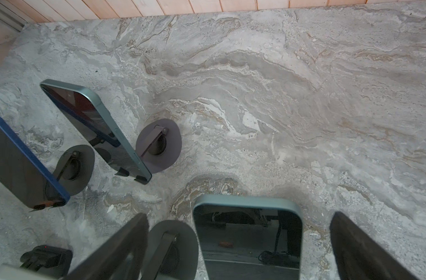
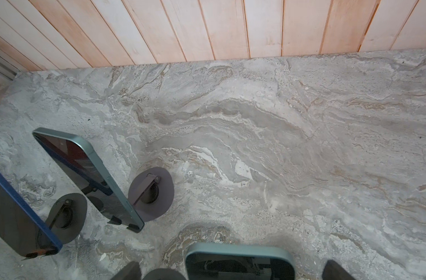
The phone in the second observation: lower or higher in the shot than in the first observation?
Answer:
Lower.
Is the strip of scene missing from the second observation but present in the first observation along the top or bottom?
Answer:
Bottom.
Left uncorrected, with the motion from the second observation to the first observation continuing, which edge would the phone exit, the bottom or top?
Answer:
Top.
